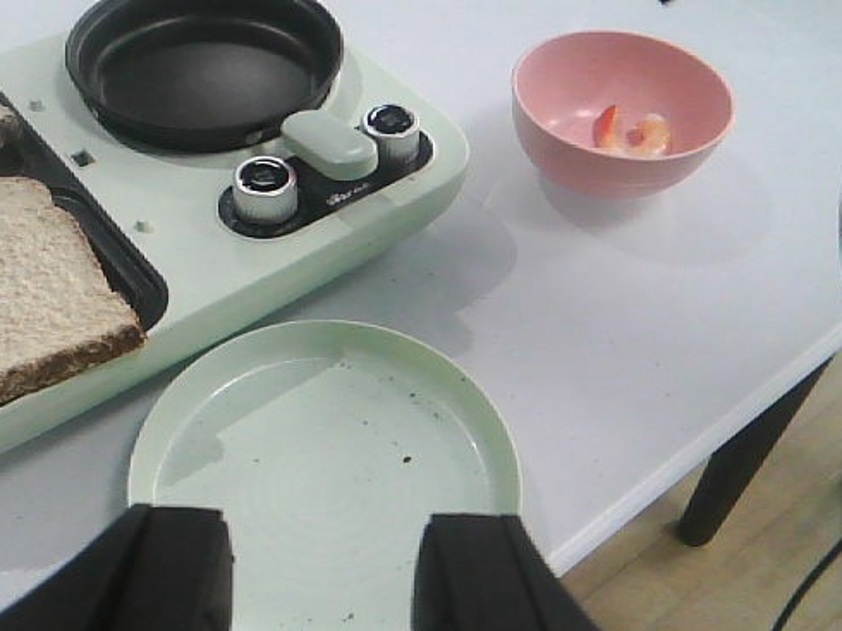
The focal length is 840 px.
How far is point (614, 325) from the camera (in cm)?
48.3
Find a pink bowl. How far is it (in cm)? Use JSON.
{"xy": [579, 73], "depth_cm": 57.2}
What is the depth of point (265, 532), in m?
0.396
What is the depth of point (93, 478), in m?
0.415
